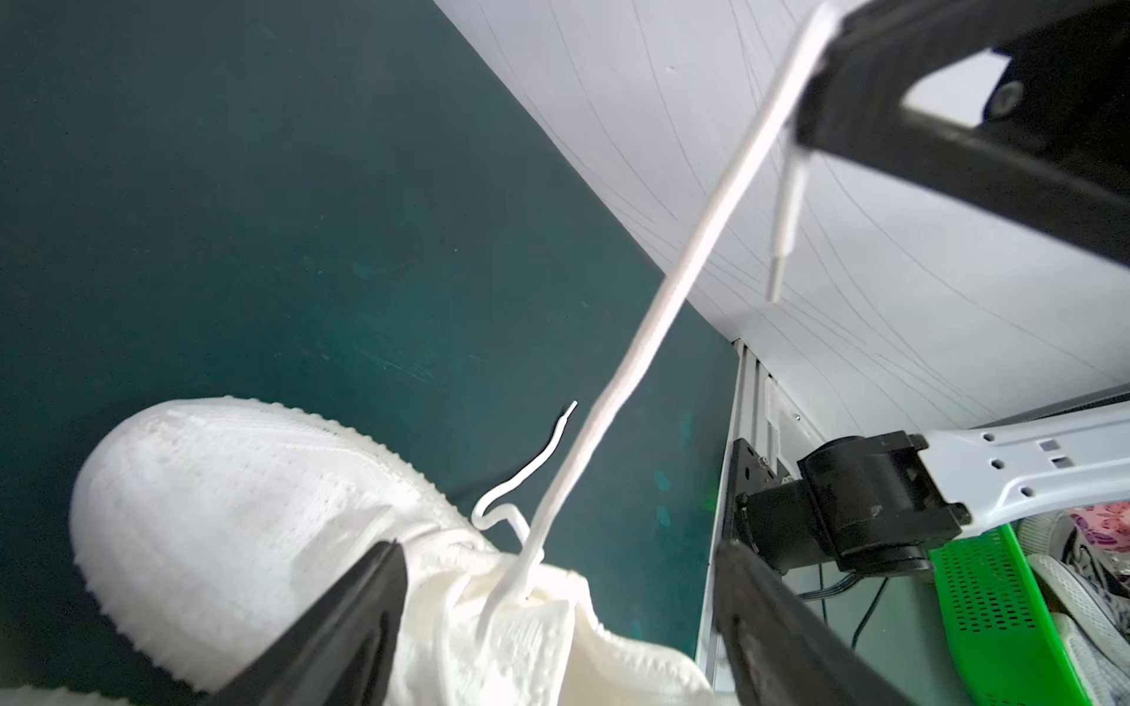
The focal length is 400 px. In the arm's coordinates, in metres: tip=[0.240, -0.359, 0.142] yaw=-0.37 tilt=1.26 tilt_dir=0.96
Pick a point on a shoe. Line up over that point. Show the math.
Shoe: pixel (233, 501)
Spot straight below the gripper: (442, 608)
Gap right in the picture ~ -0.072 m
Gap up in the picture ~ 0.027 m
Picture right, in the arm's axes = (cos(yaw), sin(yaw)) = (cos(-0.37), sin(-0.37)) = (0.932, -0.362)
Picture up, in the arm's axes = (-sin(yaw), cos(yaw)) = (0.362, 0.932)
Move = gap right * picture right + gap up * picture up = -0.072 * (0.932, -0.362) + 0.027 * (0.362, 0.932) = (-0.057, 0.051) m
Target = tip + move = (0.240, -0.359) + (-0.057, 0.051) = (0.183, -0.308) m
Length of the move = sqrt((-0.057)**2 + 0.051**2) = 0.076 m
Lined up already (within 0.02 m)? 0.076 >= 0.02, so no
